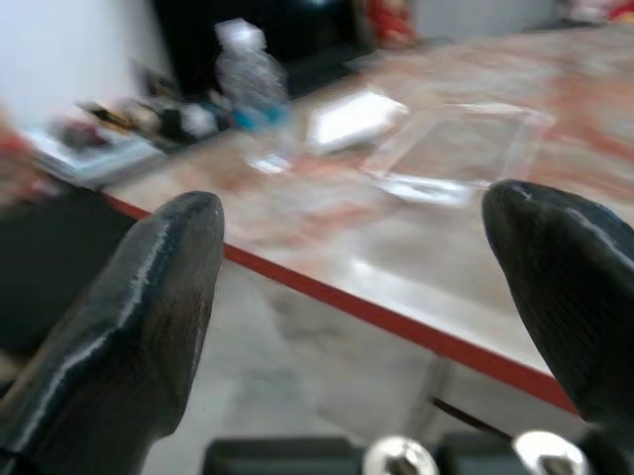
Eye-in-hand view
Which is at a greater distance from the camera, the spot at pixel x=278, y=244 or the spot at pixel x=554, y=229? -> spot at pixel x=278, y=244
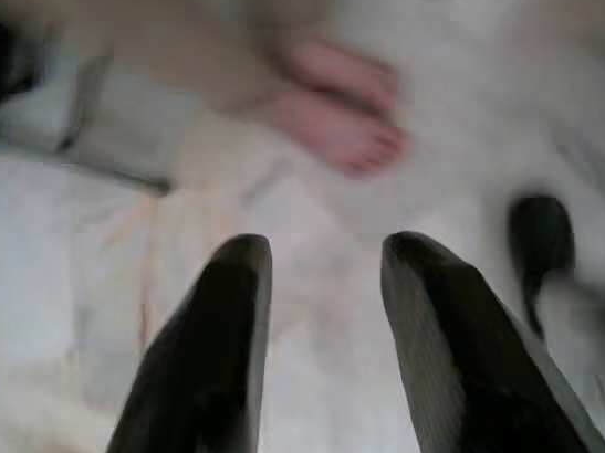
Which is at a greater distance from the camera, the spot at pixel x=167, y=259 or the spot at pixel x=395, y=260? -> spot at pixel x=167, y=259
